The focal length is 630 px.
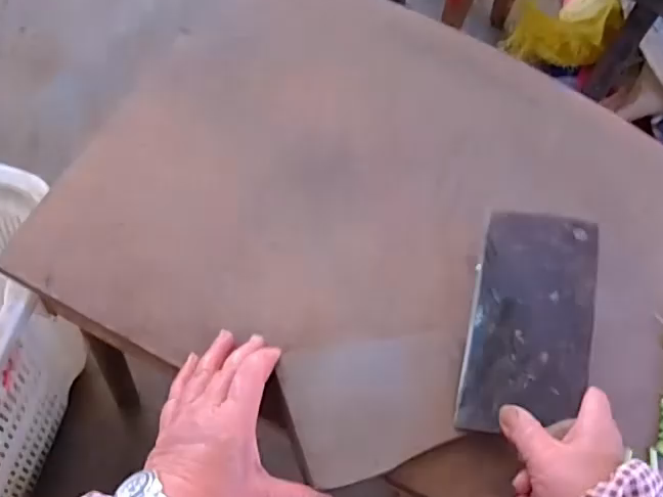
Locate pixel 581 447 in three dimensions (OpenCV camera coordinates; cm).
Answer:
(16.4, 12.4, 37.0)

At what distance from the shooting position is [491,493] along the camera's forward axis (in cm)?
42.2

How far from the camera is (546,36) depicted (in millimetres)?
1229

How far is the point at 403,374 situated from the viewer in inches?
17.37

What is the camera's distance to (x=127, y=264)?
1.519ft

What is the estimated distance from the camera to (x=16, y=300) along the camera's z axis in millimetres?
498

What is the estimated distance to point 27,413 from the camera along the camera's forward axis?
0.63 metres

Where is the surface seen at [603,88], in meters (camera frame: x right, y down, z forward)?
(0.526, -0.336, 1.134)

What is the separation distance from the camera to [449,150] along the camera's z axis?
57.1 cm

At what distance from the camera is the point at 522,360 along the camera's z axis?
1.446 feet

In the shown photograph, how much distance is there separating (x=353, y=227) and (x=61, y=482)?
21.48 inches

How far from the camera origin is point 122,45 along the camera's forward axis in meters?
1.09

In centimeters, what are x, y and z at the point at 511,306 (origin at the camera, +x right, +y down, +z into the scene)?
(13.6, 4.1, 46.3)
